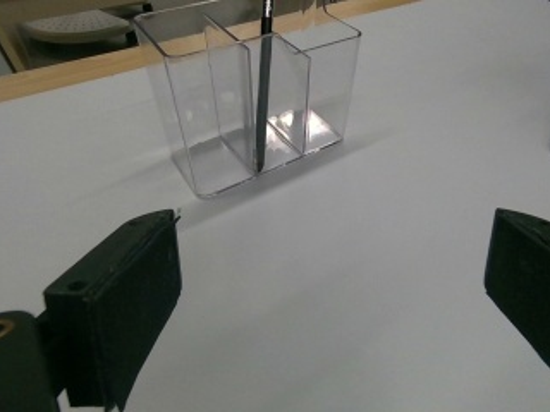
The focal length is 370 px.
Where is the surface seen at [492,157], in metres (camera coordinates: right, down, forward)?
(0.171, -0.039, 0.283)

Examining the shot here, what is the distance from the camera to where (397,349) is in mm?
183

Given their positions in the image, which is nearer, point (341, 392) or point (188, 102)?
point (341, 392)

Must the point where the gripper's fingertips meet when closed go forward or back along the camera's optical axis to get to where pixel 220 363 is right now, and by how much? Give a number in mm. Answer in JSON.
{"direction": "forward", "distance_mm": 68}

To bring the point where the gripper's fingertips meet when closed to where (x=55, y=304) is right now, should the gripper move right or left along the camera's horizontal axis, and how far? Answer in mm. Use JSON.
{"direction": "left", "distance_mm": 52}

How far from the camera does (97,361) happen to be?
6.4cm

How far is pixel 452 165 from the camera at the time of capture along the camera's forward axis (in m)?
0.277

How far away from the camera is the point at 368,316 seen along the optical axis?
0.195m

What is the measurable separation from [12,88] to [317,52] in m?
0.332

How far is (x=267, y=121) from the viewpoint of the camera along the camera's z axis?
9.35 inches

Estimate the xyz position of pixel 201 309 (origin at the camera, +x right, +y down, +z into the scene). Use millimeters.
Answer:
(-38, 55, 199)

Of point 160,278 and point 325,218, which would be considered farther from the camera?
point 325,218

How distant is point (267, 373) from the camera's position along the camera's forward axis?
17.6 centimetres

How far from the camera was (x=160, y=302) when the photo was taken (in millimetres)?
86

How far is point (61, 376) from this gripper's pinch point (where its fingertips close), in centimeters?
7.4

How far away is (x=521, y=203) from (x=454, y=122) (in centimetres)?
9.6

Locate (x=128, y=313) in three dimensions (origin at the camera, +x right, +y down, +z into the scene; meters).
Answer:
(-0.028, 0.020, 0.072)

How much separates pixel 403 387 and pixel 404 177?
0.147 metres

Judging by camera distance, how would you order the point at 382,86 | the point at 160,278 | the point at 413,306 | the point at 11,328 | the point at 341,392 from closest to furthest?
the point at 11,328
the point at 160,278
the point at 341,392
the point at 413,306
the point at 382,86

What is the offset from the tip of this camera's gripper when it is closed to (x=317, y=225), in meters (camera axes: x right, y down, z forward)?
(0.011, 0.006, 0.126)

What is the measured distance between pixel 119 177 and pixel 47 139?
0.080 m

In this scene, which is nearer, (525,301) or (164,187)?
(525,301)

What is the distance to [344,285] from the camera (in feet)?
0.682

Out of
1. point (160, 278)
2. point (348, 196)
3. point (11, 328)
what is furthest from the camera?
point (348, 196)

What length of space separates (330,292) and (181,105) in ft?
0.426

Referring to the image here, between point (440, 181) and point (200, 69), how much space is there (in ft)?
0.600

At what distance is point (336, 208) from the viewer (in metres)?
0.248
